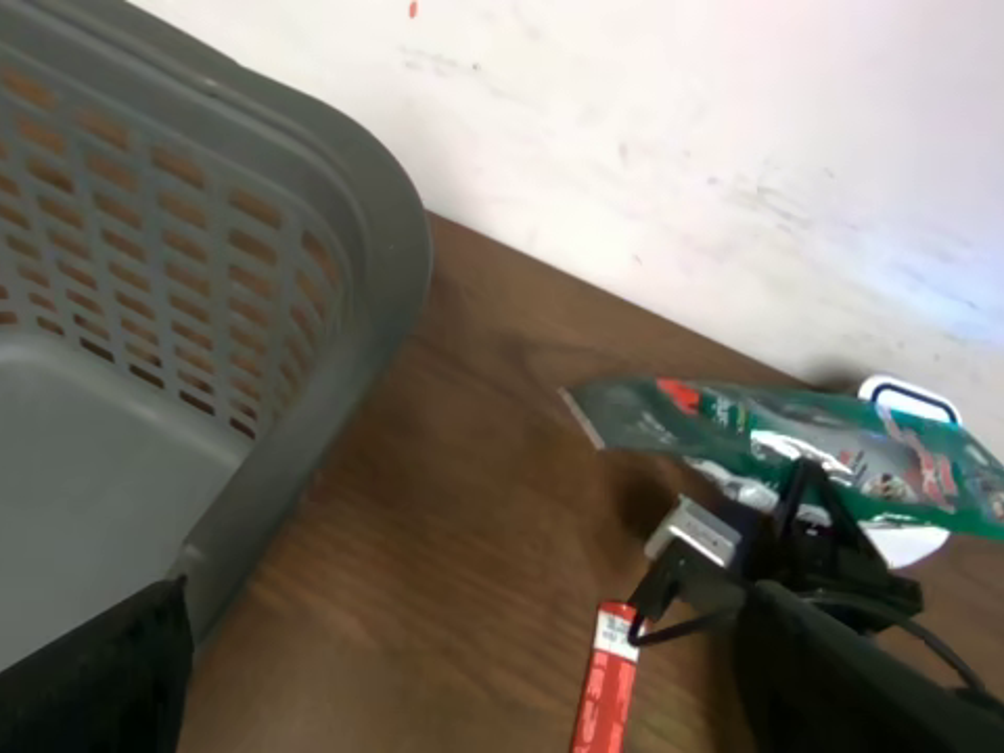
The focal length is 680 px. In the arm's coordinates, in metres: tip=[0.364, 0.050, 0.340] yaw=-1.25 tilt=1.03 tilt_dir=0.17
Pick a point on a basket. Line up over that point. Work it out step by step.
Basket: pixel (109, 247)
Spot straight below the gripper: (307, 746)
Offset right in the image ≈ -0.131 m
Offset up in the image ≈ 0.207 m
Image right, in the arm's axes = (cos(yaw), sin(yaw)) = (cos(-1.25), sin(-1.25)) = (0.315, -0.949)
Image up, in the arm's axes = (-sin(yaw), cos(yaw)) = (0.949, 0.315)
Move = offset right × image right + offset up × image up = -0.131 × (0.315, -0.949) + 0.207 × (0.949, 0.315) = (0.155, 0.190) m
New position = tip + move = (0.364, 0.050) + (0.155, 0.190) = (0.519, 0.240) m
Length of the move = √(0.155² + 0.190²) = 0.245 m
Lined up already (within 0.02 m)? 0.245 ≥ 0.02, so no
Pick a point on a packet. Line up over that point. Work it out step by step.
Packet: pixel (919, 473)
Spot straight below the gripper: (307, 746)
Offset right in the image ≈ 0.347 m
Offset up in the image ≈ 0.149 m
Image right, in the arm's axes = (cos(yaw), sin(yaw)) = (cos(-1.25), sin(-1.25)) = (0.315, -0.949)
Image up, in the arm's axes = (-sin(yaw), cos(yaw)) = (0.949, 0.315)
Move = offset right × image right + offset up × image up = 0.347 × (0.315, -0.949) + 0.149 × (0.949, 0.315) = (0.251, -0.282) m
New position = tip + move = (0.364, 0.050) + (0.251, -0.282) = (0.615, -0.232) m
Length of the move = √(0.251² + (-0.282)²) = 0.378 m
Lined up already (within 0.02 m)? 0.378 ≥ 0.02, so no
